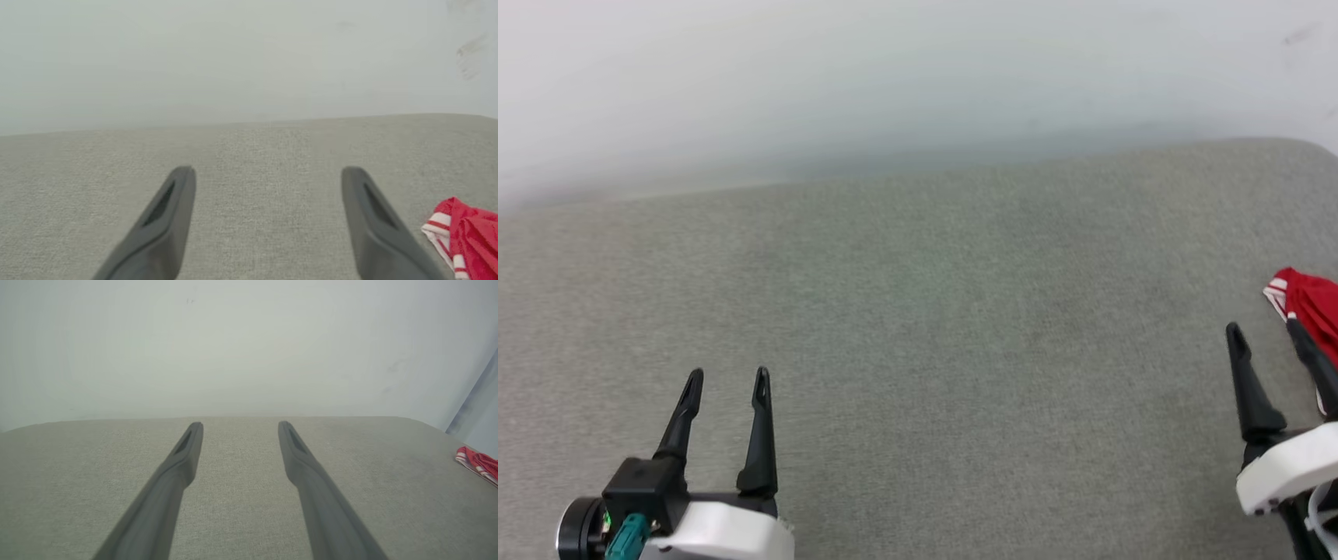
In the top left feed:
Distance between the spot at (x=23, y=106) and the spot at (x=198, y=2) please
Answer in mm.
393 mm

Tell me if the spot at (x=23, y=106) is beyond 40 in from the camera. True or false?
false

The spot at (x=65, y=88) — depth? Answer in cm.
67.2 cm

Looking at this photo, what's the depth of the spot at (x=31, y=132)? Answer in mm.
727 mm

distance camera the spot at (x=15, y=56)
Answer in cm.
64.7 cm

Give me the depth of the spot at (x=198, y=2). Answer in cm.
58.4 cm

